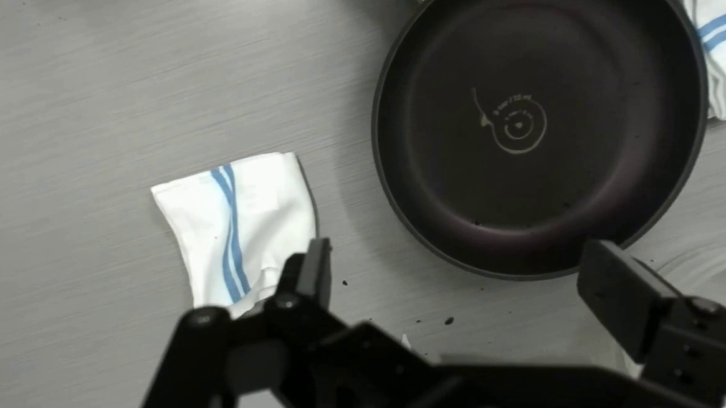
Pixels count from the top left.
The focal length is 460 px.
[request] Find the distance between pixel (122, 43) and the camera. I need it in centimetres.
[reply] About 46.0 centimetres from the camera.
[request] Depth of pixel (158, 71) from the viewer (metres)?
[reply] Estimated at 0.467 metres.
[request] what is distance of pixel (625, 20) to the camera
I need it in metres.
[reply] Somewhere near 0.405 metres.
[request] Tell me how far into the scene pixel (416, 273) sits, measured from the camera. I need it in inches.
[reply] About 20.6 inches from the camera.
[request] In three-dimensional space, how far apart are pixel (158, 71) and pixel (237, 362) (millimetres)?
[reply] approx 437 millimetres
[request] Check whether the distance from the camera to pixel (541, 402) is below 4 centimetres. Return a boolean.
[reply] False
